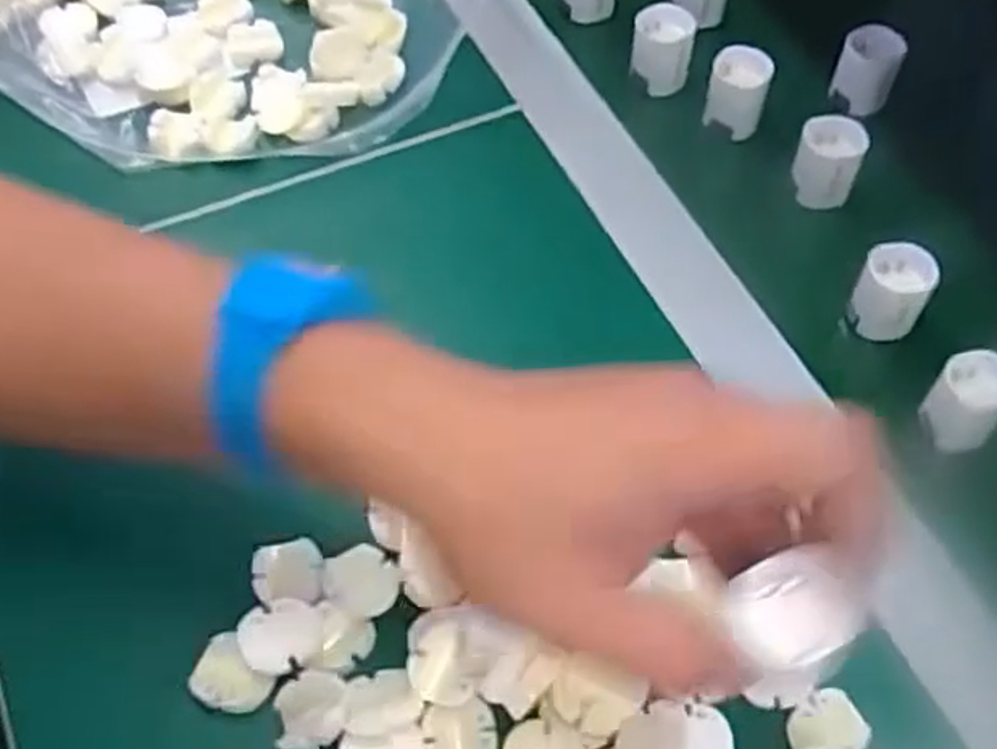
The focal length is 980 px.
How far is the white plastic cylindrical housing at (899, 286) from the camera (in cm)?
44.6
